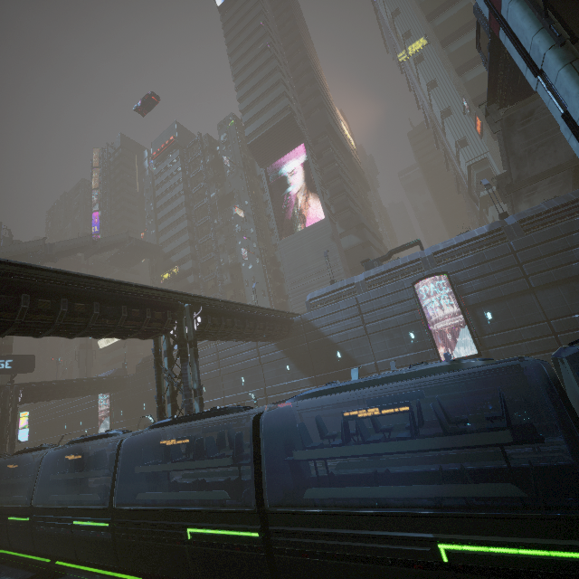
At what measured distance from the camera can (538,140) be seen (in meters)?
21.9

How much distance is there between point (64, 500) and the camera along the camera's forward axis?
1636 centimetres

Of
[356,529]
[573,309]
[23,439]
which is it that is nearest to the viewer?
[356,529]

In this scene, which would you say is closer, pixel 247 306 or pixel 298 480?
pixel 298 480

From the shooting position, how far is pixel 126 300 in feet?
50.1

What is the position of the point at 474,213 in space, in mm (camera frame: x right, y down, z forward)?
(32073, -13253, 50188)

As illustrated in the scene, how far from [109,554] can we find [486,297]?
26117mm

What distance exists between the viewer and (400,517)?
268 inches

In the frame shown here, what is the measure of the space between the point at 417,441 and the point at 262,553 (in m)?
5.82

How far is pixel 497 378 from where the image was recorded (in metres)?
20.1

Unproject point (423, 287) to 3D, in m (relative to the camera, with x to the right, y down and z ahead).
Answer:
(10.93, -0.18, 23.55)

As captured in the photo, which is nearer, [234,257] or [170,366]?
[170,366]

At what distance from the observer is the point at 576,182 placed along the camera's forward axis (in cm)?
2475

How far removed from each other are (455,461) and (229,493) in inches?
345

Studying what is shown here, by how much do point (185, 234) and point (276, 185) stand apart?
21312 millimetres

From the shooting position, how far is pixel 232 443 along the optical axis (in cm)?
1193

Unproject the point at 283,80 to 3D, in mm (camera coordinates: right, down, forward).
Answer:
(-989, -35222, 48688)

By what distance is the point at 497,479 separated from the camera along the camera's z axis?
7961 millimetres

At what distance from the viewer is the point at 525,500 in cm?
698

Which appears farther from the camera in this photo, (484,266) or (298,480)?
(484,266)

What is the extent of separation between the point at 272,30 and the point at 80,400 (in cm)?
7576

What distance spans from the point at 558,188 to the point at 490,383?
18.5 m

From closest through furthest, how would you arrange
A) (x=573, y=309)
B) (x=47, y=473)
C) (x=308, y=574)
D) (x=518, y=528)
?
(x=518, y=528)
(x=308, y=574)
(x=47, y=473)
(x=573, y=309)
